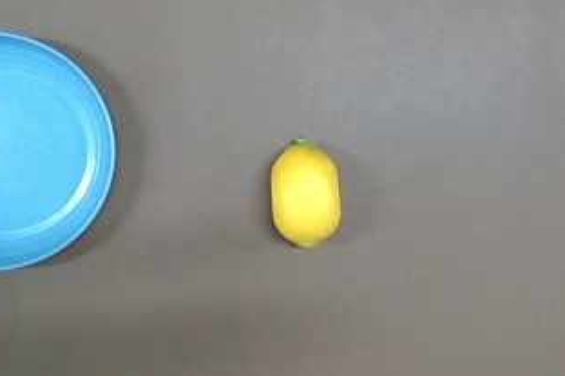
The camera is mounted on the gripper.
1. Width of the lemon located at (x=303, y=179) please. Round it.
6 centimeters
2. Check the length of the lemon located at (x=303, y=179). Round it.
9 centimeters
